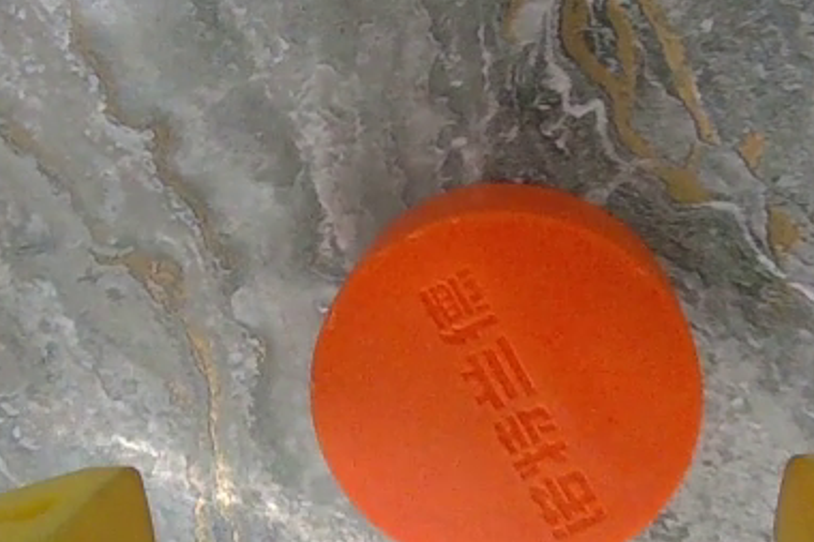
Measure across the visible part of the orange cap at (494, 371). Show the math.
True size ~ 5.0 cm
Endpoints: (350, 276), (673, 491)
Size in the image = sqrt((673 - 350)**2 + (491 - 276)**2) = 388 px
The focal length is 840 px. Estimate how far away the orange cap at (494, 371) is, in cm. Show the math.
Distance = focal length * true size / size in the image = 840 * 5.0 / 388 = 10.8 cm
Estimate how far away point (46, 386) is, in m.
0.133
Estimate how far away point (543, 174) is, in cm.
11.9
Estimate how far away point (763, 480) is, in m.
0.125
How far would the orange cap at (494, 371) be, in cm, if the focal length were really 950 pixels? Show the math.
Distance = focal length * true size / size in the image = 950 * 5.0 / 388 = 12.2 cm
